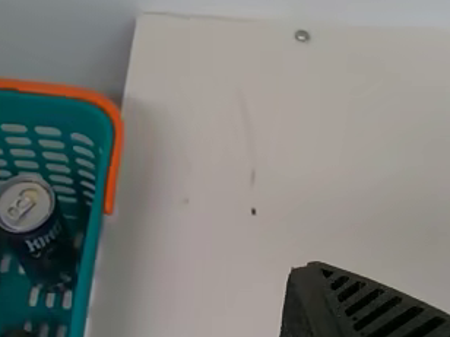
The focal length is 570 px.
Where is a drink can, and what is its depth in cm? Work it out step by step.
Position in the image: (24, 206)
Edges: (14, 247), (64, 217)
Apparent span = sqrt((64 - 14)**2 + (247 - 217)**2) = 58 px
True span ~ 5.0 cm
Depth = focal length * true span / apparent span = 570 * 5.0 / 58 = 49.1 cm
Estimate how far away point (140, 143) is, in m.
0.522
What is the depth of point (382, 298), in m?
0.103
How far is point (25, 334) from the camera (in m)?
0.541
